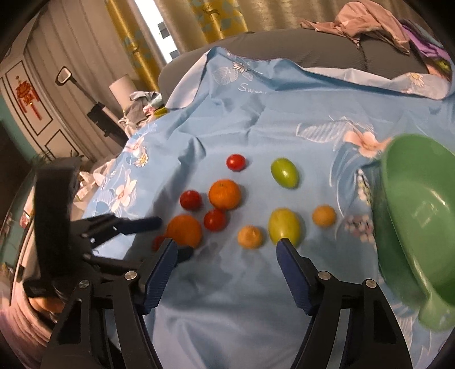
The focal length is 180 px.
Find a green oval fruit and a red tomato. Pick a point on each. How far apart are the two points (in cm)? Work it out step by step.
Green oval fruit: pixel (285, 173), depth: about 21.1 cm
Red tomato: pixel (215, 220), depth: about 20.8 cm
Offset across the image: about 10.4 cm
Depth offset = 21.1 - 20.8 = 0.3 cm
Distance = sqrt(offset across the image^2 + depth offset^2) = sqrt(10.4^2 + 0.3^2) = 10.4 cm
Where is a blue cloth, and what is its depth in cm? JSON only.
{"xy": [226, 310], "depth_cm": 14.1}
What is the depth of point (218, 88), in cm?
46.6
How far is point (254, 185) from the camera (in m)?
0.25
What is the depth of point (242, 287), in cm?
16.1
